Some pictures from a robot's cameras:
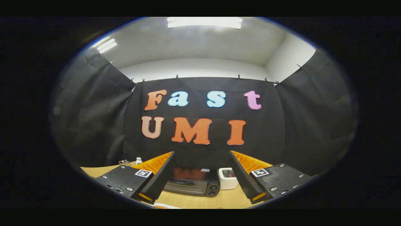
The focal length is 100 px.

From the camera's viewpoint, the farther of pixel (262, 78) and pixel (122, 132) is pixel (262, 78).
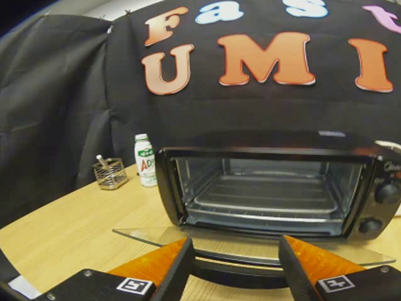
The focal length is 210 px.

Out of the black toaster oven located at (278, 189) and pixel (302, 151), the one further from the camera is the black toaster oven located at (278, 189).
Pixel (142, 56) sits 822 mm from the camera.
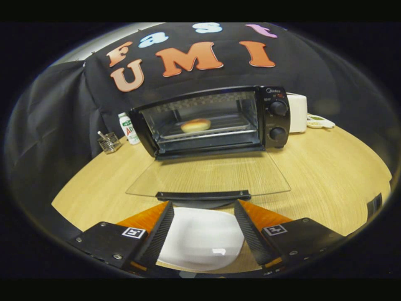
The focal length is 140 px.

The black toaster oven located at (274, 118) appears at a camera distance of 255 mm.
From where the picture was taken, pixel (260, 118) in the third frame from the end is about 830 mm away.
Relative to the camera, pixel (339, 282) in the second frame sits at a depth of 60 mm.
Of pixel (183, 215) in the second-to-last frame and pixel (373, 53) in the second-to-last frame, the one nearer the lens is pixel (183, 215) in the second-to-last frame.
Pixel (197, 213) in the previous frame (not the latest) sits 342 mm from the camera.
